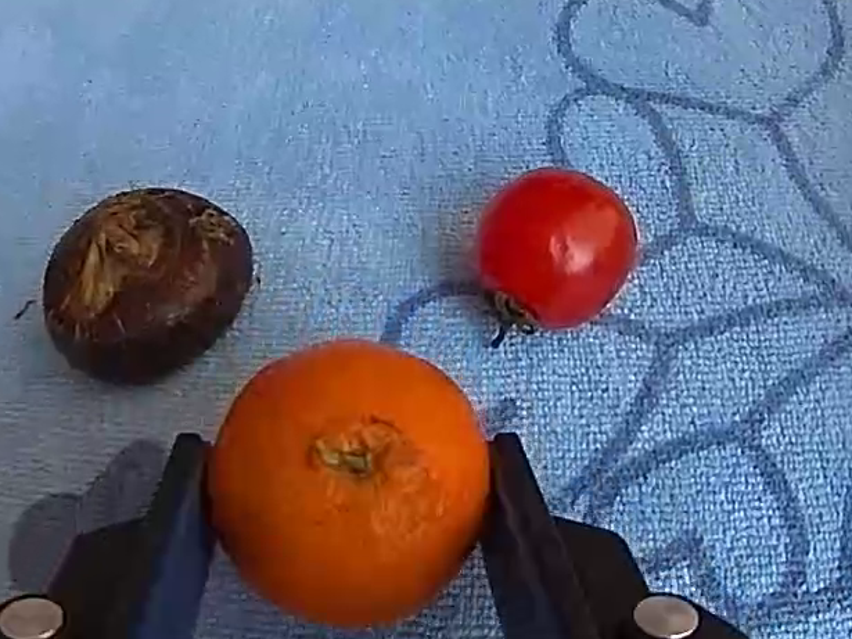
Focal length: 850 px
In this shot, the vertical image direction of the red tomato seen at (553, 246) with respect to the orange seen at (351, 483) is up.
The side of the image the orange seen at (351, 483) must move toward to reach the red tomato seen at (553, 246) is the right.
